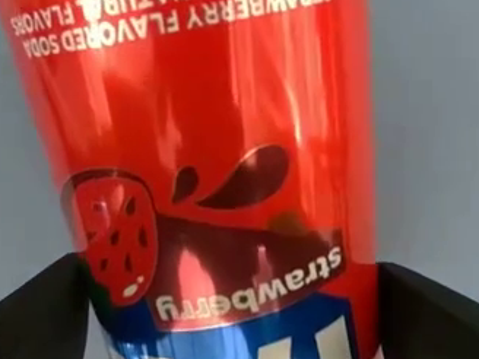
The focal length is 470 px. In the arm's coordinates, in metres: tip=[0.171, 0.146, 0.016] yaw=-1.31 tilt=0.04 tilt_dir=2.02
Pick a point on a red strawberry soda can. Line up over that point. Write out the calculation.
Red strawberry soda can: at (203, 156)
Where the gripper would land: (235, 281)
Gap right in the picture ≈ -0.008 m
Gap up in the picture ≈ 0.037 m
Picture right, in the arm's axes = (cos(yaw), sin(yaw)) = (cos(-1.31), sin(-1.31)) = (0.258, -0.966)
Picture up, in the arm's axes = (-sin(yaw), cos(yaw)) = (0.966, 0.258)
Move = gap right · picture right + gap up · picture up = -0.008 · (0.258, -0.966) + 0.037 · (0.966, 0.258) = (0.034, 0.017) m
Target = tip + move = (0.171, 0.146) + (0.034, 0.017) = (0.205, 0.163) m
Distance to move = √(0.034² + 0.017²) = 0.038 m
Already lined up (within 0.02 m)? 0.038 ≥ 0.02, so no
